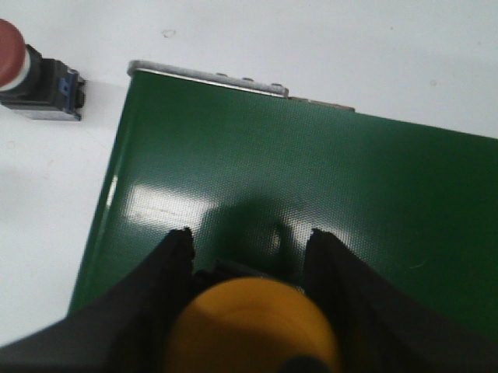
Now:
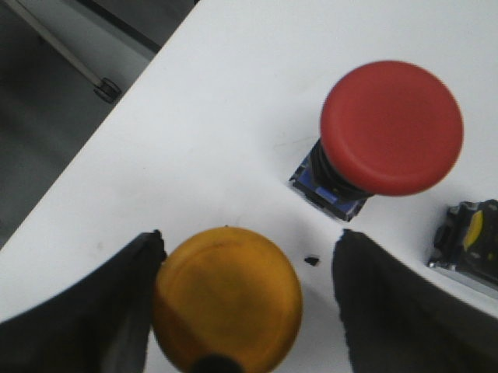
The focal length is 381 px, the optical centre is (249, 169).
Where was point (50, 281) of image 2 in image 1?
out of view
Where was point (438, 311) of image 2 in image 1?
on the gripper
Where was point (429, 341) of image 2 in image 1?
on the gripper
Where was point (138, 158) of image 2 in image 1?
out of view
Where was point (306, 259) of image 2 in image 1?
out of view
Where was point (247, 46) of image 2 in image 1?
out of view
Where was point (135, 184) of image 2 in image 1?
out of view
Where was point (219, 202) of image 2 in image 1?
out of view
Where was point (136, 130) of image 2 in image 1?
out of view
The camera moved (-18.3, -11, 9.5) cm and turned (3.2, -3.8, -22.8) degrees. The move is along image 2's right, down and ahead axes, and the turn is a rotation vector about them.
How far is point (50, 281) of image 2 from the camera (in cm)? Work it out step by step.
Same point in image 1: out of view, so can't triangulate
Depth by eye ≈ 16.8 cm
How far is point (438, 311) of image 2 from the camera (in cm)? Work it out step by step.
Same point in image 1: it moves with the camera, so can't triangulate
Depth by eye ≈ 7.2 cm
